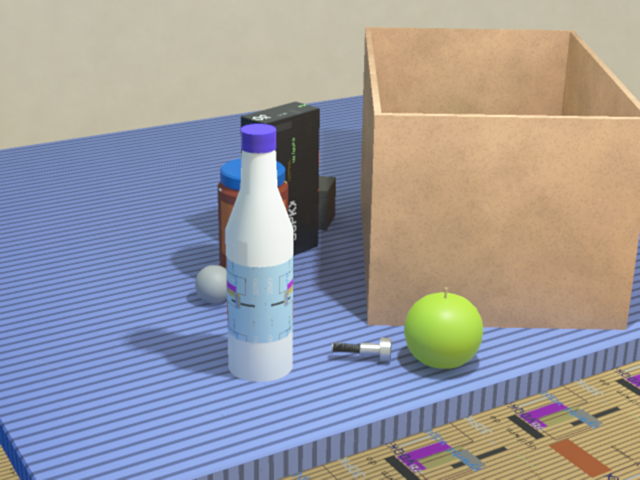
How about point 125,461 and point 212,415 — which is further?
point 212,415

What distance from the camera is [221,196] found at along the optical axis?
1.14 metres

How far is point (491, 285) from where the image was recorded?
1094mm

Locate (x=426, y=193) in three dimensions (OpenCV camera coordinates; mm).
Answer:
(102, -44, 1056)

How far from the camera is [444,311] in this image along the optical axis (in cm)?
100.3

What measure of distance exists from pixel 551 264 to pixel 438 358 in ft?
0.54

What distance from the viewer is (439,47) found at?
1.38 metres

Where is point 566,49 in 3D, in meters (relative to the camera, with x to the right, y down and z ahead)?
(0.307, -0.238, 1.377)

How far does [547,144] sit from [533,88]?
0.38 m

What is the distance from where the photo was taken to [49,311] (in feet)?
3.71

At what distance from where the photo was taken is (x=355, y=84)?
11.801ft

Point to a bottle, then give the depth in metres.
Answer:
[259, 266], 0.962 metres

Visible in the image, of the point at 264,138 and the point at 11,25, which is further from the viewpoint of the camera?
the point at 11,25

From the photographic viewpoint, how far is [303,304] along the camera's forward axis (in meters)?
1.15

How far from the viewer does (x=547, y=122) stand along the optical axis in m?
1.03

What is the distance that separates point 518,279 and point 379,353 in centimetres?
16.4

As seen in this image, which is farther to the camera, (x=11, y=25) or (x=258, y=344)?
(x=11, y=25)

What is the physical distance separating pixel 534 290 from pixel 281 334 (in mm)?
268
